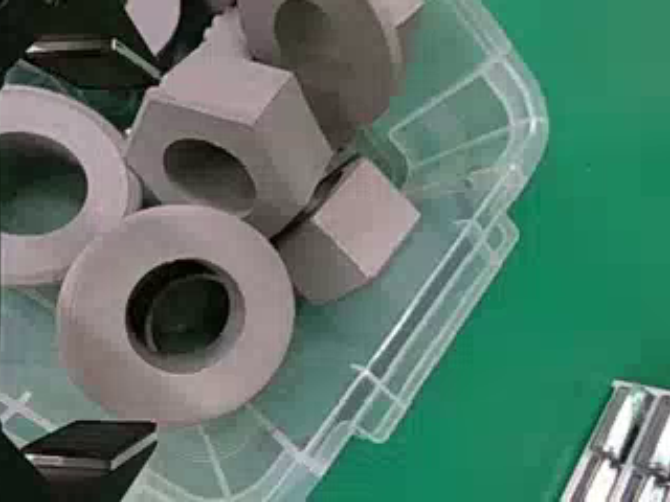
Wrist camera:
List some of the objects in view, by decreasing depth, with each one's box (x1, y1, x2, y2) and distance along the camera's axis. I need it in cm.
- gray hexagonal nut: [276, 159, 421, 303], 25.5 cm
- gray block: [239, 0, 404, 149], 22.8 cm
- gray hexagonal nut: [126, 44, 333, 236], 20.2 cm

